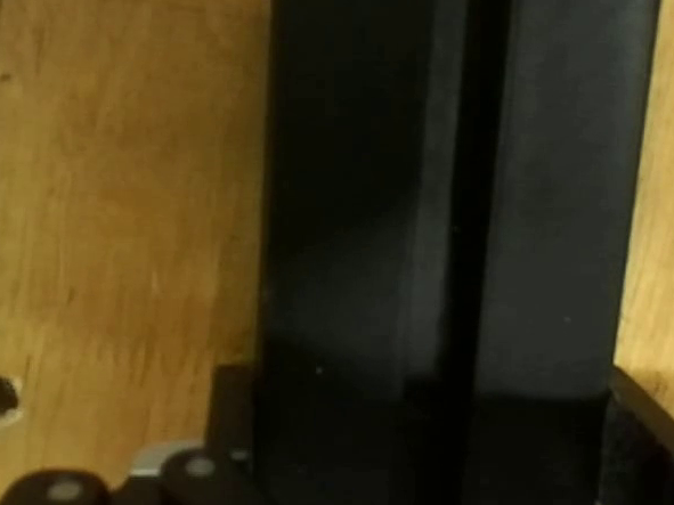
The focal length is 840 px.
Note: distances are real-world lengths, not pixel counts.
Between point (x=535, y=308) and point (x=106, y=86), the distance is 9 centimetres.
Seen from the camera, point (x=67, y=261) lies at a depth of 16 centimetres.
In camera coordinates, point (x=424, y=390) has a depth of 16 centimetres.
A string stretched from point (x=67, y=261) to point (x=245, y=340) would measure 4 centimetres.
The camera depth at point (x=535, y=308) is 15 centimetres.
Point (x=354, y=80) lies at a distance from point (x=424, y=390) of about 6 centimetres.
